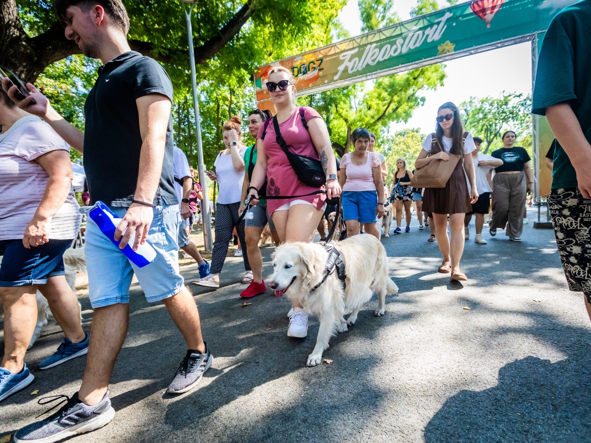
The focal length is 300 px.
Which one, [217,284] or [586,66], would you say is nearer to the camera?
[586,66]

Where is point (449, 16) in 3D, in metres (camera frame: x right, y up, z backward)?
(3.92, 5.19, -7.57)

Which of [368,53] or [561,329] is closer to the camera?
[561,329]

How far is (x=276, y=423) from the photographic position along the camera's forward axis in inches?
62.3

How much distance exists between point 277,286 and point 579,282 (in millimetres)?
1717

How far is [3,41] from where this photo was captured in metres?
5.39

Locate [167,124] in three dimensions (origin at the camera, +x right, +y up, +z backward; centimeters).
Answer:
(-67, 51, -161)

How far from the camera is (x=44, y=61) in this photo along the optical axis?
5.76m

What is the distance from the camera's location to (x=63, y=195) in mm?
2019

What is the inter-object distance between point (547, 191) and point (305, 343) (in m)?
7.88

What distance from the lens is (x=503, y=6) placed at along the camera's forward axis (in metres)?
7.05

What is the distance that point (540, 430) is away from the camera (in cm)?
136

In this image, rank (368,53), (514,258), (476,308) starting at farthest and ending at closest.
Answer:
1. (368,53)
2. (514,258)
3. (476,308)

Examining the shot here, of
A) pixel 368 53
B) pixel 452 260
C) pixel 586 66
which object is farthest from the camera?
pixel 368 53

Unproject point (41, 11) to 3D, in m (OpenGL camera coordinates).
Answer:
(-5.66, 4.70, -7.00)

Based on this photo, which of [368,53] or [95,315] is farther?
[368,53]

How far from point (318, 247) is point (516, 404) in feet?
4.75

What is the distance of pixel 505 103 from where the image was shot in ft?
102

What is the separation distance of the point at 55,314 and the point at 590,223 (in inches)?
138

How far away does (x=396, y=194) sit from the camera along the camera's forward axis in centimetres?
907

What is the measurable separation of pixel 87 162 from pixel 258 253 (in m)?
2.24

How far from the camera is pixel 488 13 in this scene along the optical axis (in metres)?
7.20

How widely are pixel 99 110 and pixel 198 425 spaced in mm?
1735
